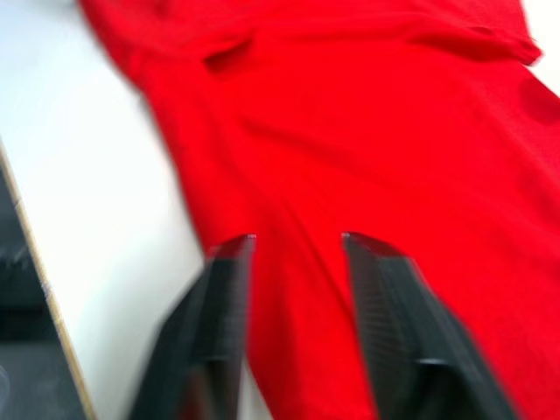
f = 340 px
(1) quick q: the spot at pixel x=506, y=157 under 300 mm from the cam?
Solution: Yes
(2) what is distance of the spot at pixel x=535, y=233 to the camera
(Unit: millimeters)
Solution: Approx. 184 mm
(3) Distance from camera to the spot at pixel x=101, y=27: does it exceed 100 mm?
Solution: Yes
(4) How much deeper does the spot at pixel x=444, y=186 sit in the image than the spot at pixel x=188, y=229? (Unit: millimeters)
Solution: Approx. 26 mm
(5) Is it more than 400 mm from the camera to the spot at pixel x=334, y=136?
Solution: No
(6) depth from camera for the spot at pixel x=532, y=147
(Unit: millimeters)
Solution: Approx. 220 mm
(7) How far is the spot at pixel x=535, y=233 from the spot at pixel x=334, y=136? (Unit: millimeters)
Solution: Approx. 122 mm
